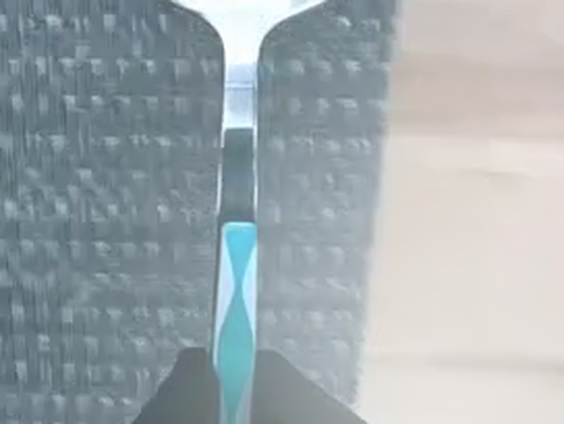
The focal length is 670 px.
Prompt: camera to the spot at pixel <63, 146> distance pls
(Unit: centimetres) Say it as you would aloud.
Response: Thirteen centimetres

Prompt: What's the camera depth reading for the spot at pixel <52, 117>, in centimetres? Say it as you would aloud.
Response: Thirteen centimetres

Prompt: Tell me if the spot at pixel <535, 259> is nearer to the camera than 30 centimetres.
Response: Yes

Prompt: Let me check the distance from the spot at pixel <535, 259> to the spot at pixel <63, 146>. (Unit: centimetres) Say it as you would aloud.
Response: Ten centimetres

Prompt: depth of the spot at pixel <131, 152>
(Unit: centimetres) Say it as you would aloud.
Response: Thirteen centimetres

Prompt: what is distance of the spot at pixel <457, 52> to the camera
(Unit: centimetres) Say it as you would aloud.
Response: Fourteen centimetres

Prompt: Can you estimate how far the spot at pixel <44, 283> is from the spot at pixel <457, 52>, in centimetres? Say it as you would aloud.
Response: Nine centimetres

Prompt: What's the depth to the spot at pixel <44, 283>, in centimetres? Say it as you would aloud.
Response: Fourteen centimetres

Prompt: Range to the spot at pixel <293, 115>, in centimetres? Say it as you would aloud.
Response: Fourteen centimetres

